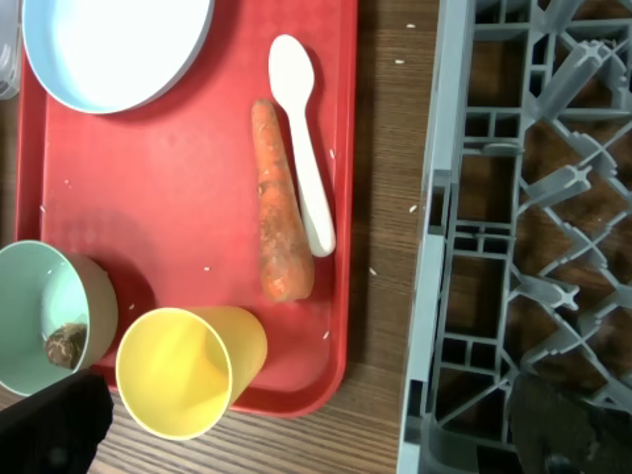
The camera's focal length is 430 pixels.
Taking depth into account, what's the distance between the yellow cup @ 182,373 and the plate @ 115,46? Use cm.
Roughly 27.3 cm.

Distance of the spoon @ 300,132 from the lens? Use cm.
29.9 cm.

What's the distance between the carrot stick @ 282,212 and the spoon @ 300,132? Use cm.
6.0 cm

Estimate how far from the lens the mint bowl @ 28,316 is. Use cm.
It's about 36.4 cm away.

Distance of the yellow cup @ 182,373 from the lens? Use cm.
Somewhere near 29.1 cm.

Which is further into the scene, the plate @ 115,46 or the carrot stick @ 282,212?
The plate is further.

